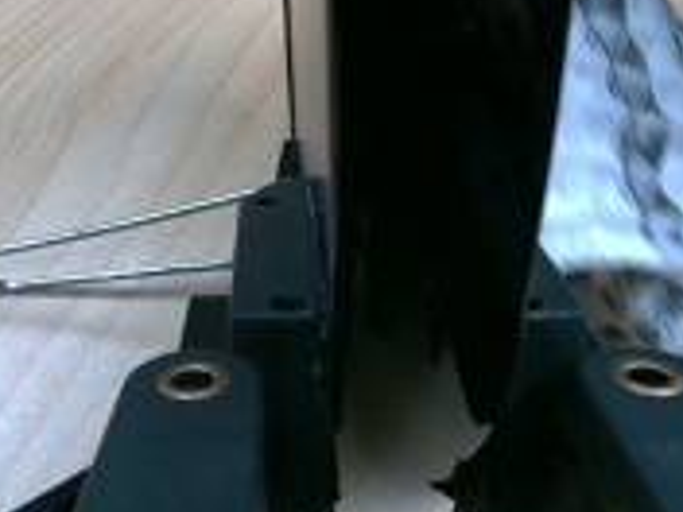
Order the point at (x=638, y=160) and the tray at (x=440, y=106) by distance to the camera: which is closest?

tray at (x=440, y=106)

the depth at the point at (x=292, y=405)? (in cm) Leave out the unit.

8.2

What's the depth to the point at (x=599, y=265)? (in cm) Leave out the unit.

14.6

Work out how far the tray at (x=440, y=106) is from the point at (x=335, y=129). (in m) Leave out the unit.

0.008

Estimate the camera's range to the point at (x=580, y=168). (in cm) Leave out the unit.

15.1

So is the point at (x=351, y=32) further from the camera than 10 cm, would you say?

No

